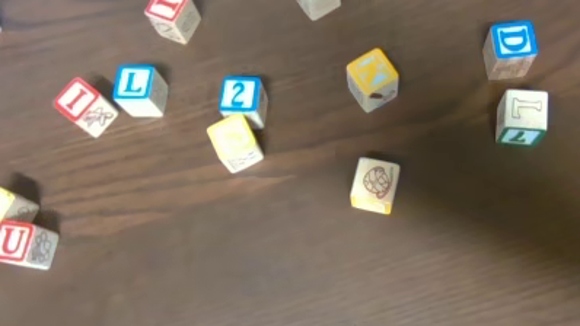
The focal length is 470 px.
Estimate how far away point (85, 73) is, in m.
0.415
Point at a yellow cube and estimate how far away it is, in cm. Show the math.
Location: (233, 138)
Endpoints: (224, 120), (246, 167)
Span in pixels = √((246 - 224)² + (167 - 120)²) = 52 px
Real span ≈ 3.9 cm
Distance = focal length × real span / span in pixels = 470 × 3.9 / 52 = 35.2 cm
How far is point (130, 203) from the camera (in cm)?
38.3
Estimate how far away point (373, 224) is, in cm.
36.3
